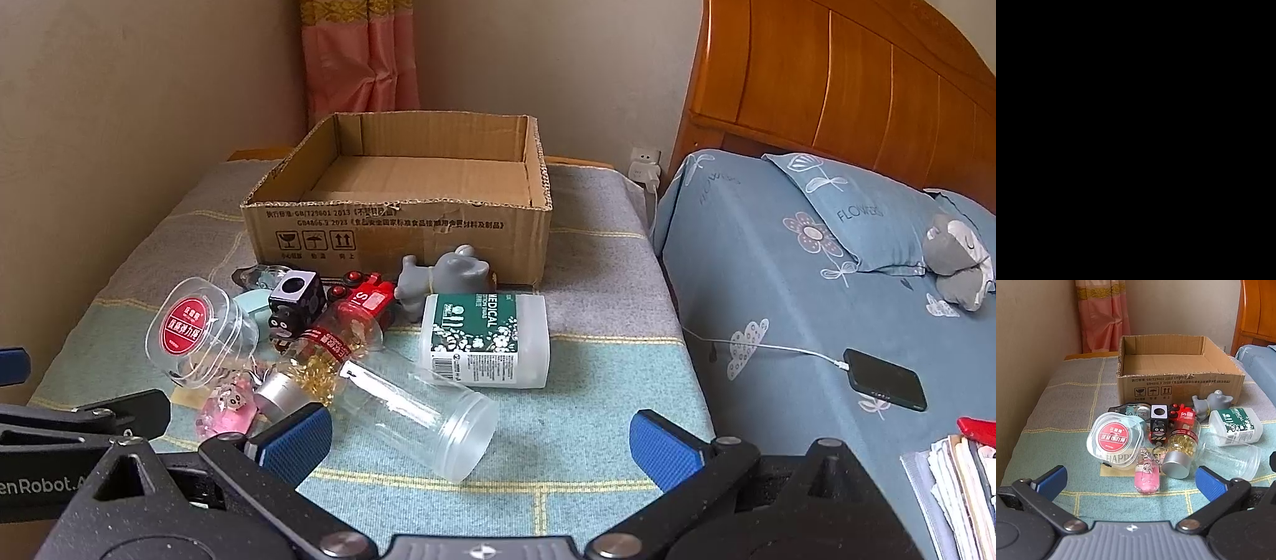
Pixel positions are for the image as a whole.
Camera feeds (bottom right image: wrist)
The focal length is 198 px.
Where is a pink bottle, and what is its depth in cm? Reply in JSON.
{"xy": [1147, 478], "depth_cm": 24.7}
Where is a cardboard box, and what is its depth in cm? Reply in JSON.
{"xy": [1180, 386], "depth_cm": 34.2}
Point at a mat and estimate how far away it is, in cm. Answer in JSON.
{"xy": [1059, 446], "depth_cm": 31.5}
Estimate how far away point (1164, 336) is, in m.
0.51
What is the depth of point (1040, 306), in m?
0.47
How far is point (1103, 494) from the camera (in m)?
0.25
